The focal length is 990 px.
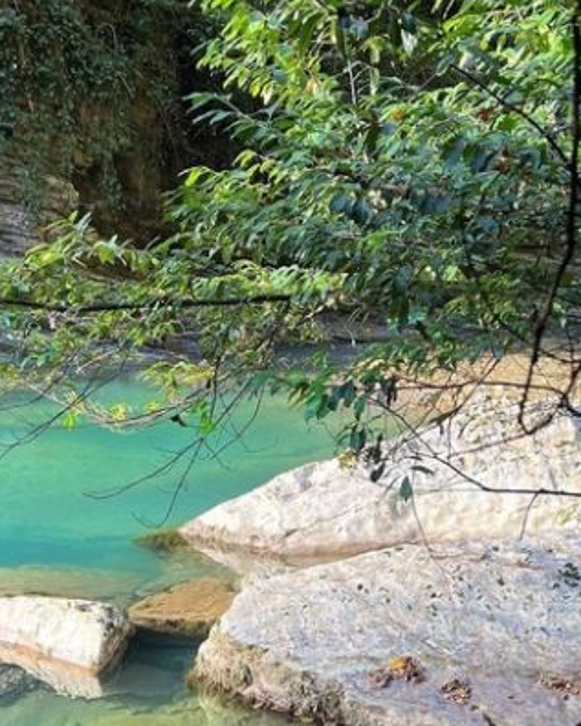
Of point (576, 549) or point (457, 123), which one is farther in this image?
point (576, 549)

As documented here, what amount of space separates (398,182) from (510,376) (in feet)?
27.2

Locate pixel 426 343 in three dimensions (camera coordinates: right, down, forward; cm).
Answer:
(42, -6, 307)

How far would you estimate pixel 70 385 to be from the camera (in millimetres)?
3894

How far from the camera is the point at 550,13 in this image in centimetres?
281

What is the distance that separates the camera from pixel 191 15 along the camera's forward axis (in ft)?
42.0

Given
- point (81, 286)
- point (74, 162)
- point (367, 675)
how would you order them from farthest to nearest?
1. point (74, 162)
2. point (367, 675)
3. point (81, 286)

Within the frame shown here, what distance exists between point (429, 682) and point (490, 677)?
29 centimetres

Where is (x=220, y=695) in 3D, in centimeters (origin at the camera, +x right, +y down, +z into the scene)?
(-35, 167, 502)

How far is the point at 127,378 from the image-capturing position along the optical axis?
10.6 m

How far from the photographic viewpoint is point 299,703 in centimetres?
480

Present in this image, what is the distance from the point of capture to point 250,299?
324cm

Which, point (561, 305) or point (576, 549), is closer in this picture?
point (561, 305)

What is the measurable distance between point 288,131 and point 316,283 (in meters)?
0.55

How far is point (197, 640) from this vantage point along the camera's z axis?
18.9 ft

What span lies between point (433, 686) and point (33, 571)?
316 cm

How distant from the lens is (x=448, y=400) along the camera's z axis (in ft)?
23.9

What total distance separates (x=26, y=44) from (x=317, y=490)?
24.2ft

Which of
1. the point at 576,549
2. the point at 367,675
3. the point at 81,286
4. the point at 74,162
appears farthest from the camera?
the point at 74,162

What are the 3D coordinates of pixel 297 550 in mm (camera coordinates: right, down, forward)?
(52, 1301, 6874)

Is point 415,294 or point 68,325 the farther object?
point 68,325

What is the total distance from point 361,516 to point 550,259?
4.47 m

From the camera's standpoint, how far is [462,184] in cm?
256
